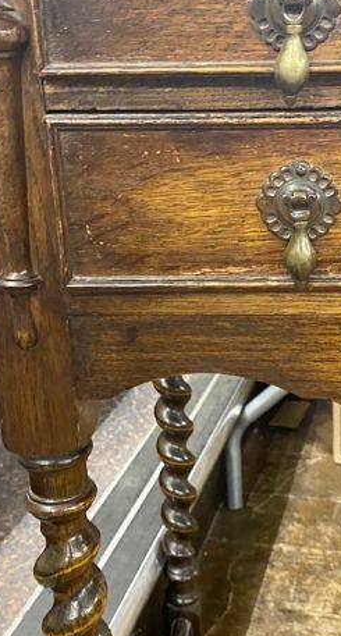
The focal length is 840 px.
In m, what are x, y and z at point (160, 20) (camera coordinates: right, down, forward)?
(-0.01, -0.17, 0.47)

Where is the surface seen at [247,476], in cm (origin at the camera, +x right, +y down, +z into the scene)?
(15, 30, 162)

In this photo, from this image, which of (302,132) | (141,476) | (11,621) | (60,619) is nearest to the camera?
(302,132)

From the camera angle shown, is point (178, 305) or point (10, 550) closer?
point (178, 305)

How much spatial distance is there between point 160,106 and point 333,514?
3.70 ft

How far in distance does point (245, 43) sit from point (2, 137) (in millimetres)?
146

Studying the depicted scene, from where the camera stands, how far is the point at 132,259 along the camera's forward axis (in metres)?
0.52

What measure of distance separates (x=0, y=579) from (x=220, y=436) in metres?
0.45

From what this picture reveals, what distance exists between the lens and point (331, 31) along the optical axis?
1.53ft

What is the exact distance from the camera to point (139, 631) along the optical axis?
1076 millimetres

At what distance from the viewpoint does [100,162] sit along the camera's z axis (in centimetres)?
50

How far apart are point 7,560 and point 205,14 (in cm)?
75

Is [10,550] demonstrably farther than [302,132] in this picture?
Yes

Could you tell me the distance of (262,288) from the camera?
1.70 ft

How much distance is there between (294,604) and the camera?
49.4 inches

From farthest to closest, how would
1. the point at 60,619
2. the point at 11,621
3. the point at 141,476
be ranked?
the point at 141,476
the point at 11,621
the point at 60,619

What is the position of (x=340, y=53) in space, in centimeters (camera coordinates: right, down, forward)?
(9, -15, 47)

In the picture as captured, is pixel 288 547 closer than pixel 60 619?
No

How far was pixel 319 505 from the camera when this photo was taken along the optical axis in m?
1.50

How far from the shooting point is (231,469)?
4.88 feet

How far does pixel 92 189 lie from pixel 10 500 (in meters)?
0.75

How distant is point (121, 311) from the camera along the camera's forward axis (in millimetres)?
532

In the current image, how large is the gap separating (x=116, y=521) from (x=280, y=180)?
69 centimetres
